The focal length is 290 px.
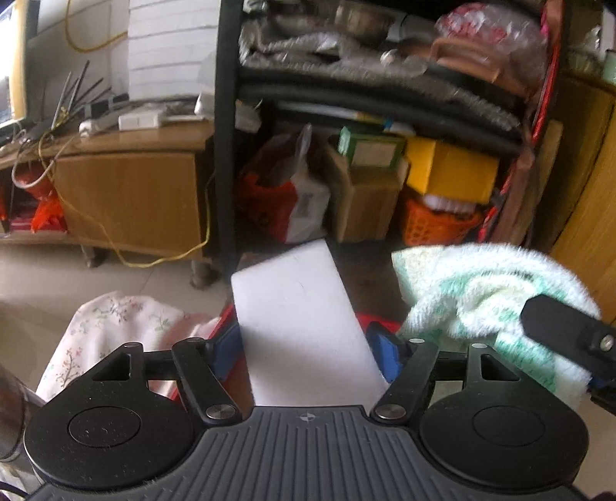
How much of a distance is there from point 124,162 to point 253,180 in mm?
268

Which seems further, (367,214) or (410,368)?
(367,214)

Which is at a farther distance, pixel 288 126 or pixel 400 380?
pixel 288 126

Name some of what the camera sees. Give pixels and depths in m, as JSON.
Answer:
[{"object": "white rectangular foam block", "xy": [300, 328], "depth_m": 0.122}, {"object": "black metal shelf rack", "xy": [225, 154], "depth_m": 0.454}]

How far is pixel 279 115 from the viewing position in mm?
737

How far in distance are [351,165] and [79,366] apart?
595 mm

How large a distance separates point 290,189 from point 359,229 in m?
0.20

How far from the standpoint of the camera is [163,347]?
0.29 m

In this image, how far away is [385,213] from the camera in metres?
0.64

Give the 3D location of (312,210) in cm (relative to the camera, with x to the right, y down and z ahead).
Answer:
(1.2, -10.9, 62.7)

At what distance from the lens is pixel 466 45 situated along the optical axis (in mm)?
284

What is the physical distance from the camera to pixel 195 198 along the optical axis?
1.669 ft

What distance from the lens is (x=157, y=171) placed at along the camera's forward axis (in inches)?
18.67

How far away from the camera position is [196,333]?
1.034 ft

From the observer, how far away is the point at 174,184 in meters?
0.49

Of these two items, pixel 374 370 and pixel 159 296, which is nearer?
pixel 374 370

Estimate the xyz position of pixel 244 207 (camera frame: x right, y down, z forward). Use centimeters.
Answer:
(-13.4, -11.2, 59.5)

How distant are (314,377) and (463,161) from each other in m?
0.56
